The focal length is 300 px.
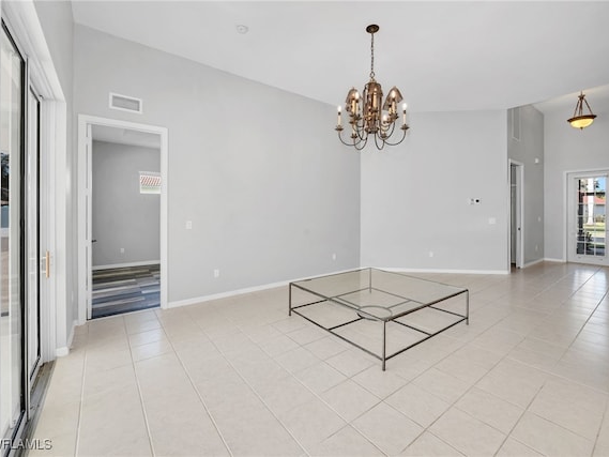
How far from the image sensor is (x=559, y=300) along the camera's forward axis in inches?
156

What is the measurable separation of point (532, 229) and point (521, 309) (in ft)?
14.1

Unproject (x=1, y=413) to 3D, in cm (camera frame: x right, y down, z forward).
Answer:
(-151, 93, 158)

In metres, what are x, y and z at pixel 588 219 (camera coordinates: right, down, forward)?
(6.73, -0.20, 6.71)

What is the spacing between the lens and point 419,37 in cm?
329

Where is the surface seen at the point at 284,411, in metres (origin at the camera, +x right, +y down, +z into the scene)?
(-0.12, 1.13, 1.85)

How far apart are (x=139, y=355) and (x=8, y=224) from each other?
1475 mm

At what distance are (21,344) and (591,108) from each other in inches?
392

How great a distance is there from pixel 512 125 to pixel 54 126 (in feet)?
23.5

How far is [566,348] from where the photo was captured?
2.57m

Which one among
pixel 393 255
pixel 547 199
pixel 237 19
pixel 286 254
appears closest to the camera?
pixel 237 19

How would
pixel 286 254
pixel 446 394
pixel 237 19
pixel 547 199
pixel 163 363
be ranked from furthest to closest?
pixel 547 199, pixel 286 254, pixel 237 19, pixel 163 363, pixel 446 394

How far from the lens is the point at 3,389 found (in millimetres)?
1602

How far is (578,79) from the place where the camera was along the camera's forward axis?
4.12m

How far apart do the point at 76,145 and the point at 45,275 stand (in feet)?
4.98

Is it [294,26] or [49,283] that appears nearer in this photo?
[49,283]

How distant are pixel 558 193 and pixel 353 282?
660cm

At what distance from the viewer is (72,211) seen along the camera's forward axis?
10.4 feet

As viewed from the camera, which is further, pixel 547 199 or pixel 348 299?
pixel 547 199

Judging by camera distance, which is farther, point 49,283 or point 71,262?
point 71,262

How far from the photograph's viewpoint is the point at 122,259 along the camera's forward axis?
698 cm

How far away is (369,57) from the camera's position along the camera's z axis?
3.77 metres

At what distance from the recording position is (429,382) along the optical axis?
211 cm
